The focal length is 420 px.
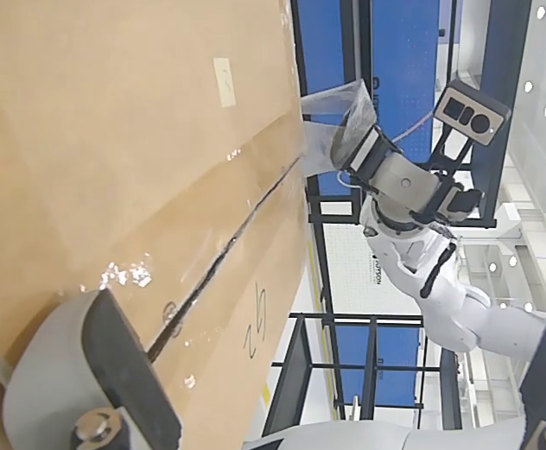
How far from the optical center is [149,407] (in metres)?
0.090

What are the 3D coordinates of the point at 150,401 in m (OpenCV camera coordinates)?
(-0.028, 0.039, 0.092)

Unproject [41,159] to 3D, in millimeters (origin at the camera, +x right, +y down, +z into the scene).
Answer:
(-50, -14, 102)

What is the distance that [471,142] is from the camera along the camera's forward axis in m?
0.413

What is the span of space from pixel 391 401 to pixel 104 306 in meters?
3.808

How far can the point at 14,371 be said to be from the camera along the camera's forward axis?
88 mm

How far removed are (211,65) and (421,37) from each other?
2.917 metres

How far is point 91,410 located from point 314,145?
33.3 centimetres

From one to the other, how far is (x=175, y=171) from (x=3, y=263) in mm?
79

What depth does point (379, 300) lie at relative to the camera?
11.634 feet

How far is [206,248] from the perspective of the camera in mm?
188

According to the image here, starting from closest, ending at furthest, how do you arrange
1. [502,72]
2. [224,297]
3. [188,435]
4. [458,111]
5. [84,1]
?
[84,1]
[188,435]
[224,297]
[458,111]
[502,72]

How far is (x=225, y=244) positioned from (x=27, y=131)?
11.5 centimetres

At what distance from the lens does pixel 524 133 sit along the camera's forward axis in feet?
18.769

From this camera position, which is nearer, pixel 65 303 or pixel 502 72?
pixel 65 303

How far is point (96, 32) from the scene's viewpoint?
124mm

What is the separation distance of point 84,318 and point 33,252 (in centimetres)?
1.8

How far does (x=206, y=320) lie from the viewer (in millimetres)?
182

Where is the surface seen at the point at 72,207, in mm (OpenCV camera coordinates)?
(-48, -4, 110)

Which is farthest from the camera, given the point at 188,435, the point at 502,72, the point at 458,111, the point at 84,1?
the point at 502,72

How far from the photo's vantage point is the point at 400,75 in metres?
2.848

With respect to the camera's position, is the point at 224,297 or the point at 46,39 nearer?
the point at 46,39

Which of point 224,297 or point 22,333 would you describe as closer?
point 22,333
